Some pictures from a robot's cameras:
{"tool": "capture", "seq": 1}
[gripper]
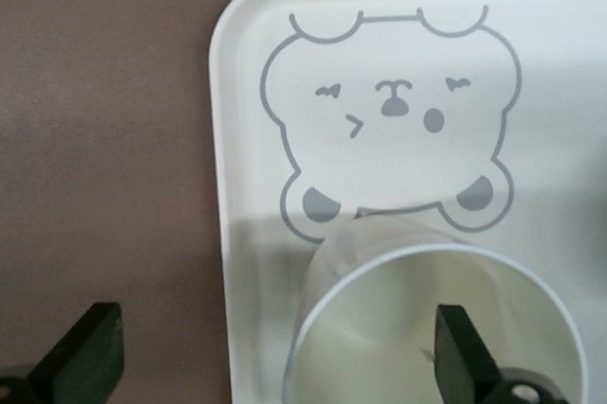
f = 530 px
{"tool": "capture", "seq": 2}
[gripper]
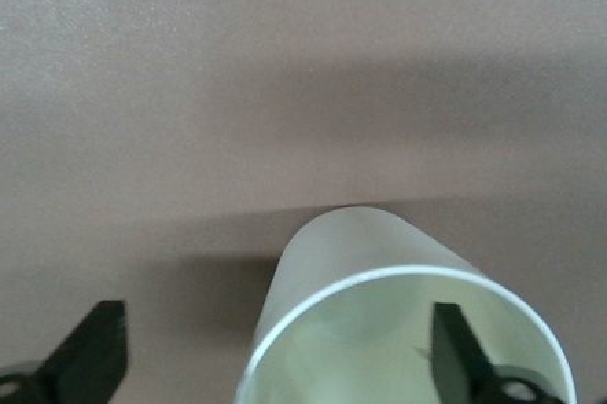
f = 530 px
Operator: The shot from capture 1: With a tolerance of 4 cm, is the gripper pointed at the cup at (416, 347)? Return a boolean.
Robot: false
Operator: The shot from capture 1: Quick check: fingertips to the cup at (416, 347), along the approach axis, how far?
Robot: around 4.4 cm
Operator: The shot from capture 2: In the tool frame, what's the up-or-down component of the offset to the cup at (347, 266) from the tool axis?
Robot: up by 3.5 cm
